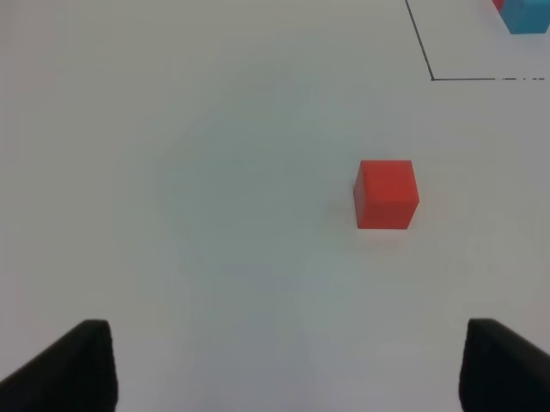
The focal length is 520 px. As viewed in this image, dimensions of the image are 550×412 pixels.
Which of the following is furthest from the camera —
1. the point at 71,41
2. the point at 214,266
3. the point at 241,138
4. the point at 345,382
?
the point at 71,41

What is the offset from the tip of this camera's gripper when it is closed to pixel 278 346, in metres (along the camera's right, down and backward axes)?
(-0.004, 0.063, -0.232)

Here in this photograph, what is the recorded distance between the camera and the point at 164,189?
0.43 m

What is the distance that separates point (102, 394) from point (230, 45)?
1.596ft

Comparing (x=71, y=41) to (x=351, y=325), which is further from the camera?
(x=71, y=41)

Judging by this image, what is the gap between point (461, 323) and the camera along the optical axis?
375 millimetres

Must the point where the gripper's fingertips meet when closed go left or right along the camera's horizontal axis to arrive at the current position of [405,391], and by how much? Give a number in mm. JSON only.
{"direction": "right", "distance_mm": 79}

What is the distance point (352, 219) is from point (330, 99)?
0.14 metres

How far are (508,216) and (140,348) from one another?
392 mm

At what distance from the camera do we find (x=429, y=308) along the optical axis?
14.97 inches

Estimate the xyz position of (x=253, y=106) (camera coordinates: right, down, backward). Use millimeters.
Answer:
(-24, -97, -489)

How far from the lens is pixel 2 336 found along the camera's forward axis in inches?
13.59

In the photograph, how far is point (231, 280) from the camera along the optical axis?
382 millimetres

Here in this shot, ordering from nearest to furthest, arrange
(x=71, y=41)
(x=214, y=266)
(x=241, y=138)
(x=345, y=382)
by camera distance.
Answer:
(x=345, y=382), (x=214, y=266), (x=241, y=138), (x=71, y=41)

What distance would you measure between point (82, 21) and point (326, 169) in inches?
11.91

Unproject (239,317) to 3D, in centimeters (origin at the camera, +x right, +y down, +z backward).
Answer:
(-2.8, 7.6, -36.6)

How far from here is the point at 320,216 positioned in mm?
421

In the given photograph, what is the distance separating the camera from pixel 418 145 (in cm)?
47.4

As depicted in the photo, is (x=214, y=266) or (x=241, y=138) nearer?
(x=214, y=266)

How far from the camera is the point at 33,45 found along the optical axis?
0.51 meters

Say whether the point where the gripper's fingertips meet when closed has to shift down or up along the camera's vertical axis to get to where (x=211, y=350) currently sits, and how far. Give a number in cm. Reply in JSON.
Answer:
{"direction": "down", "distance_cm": 6.5}

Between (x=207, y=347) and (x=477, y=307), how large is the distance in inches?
7.74

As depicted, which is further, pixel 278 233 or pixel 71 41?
pixel 71 41

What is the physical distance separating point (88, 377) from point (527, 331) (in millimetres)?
354

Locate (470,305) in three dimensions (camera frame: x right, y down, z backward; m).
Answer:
(0.139, 0.071, -0.384)

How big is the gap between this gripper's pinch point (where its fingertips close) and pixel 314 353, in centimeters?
24.2

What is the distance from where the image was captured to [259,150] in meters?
0.46
